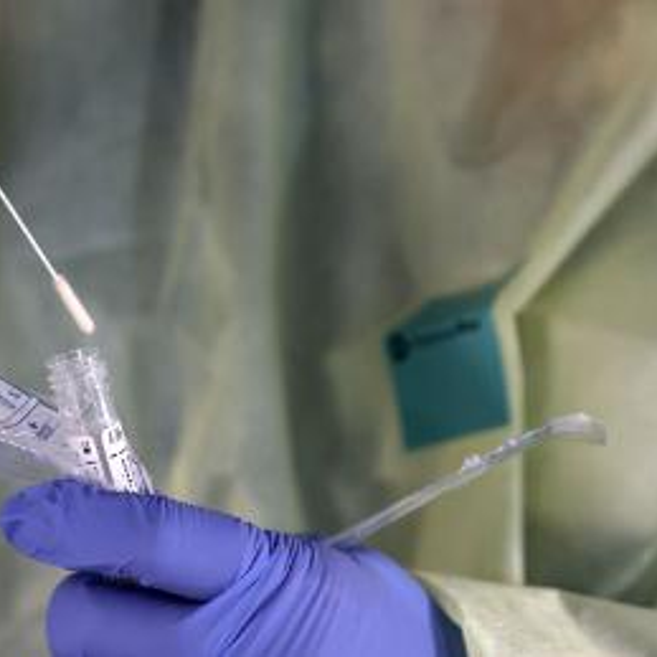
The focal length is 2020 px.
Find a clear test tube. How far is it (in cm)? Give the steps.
Location: (95, 422)
Edges: (62, 353), (128, 490)
Size in pixels = √((128 - 62)² + (490 - 353)²) = 152 px
True size ≈ 4.2 cm
Distance = focal length × true size / size in pixels = 2020 × 4.2 / 152 = 55.8 cm
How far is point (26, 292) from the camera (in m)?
0.707
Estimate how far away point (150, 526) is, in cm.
53.6
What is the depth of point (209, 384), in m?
0.681
